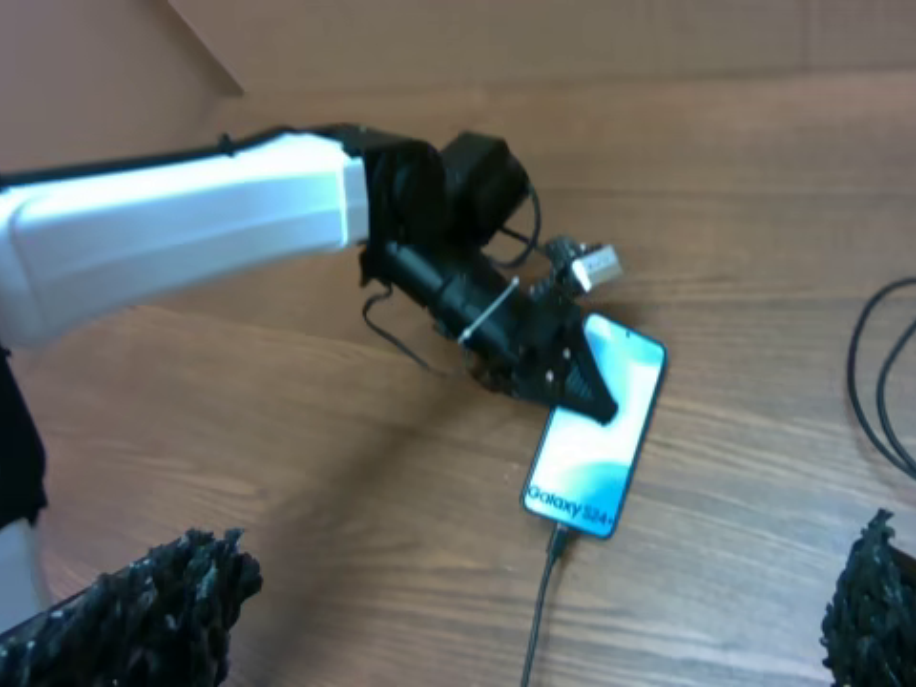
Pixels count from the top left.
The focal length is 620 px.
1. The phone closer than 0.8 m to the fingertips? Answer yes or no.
Yes.
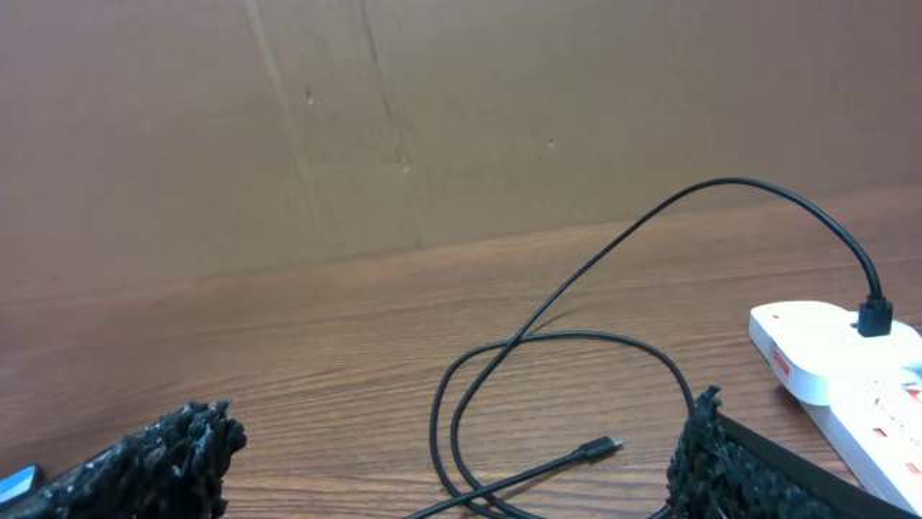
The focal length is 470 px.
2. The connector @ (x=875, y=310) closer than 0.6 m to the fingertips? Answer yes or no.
Yes.
